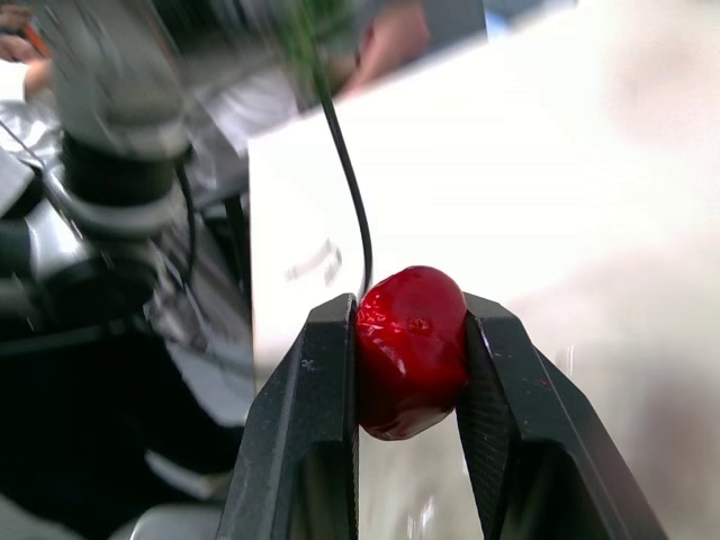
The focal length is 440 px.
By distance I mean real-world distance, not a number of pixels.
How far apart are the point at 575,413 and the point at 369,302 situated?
3.8cm

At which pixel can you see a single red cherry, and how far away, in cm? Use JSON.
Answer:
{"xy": [410, 350], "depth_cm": 7.4}

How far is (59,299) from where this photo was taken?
0.803 ft

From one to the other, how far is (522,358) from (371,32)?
0.910m

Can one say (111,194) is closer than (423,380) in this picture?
No

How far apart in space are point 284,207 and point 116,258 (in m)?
0.251

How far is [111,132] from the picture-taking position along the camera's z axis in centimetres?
19.8

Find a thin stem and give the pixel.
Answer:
(348, 169)

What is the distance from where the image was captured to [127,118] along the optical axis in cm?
19.5

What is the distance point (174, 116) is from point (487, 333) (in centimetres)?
19.1

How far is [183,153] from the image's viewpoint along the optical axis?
0.768ft

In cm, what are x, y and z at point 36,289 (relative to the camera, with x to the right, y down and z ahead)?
(-17.6, 1.0, 23.7)

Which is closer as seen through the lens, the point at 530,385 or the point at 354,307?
the point at 530,385

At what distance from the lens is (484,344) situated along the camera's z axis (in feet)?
0.233

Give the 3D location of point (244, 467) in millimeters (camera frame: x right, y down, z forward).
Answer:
(-15, 25, 57)

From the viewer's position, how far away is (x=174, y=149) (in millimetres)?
223

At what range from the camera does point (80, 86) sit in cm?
17.7

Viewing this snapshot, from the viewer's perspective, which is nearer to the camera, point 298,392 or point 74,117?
point 298,392

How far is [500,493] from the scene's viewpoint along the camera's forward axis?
0.207 feet
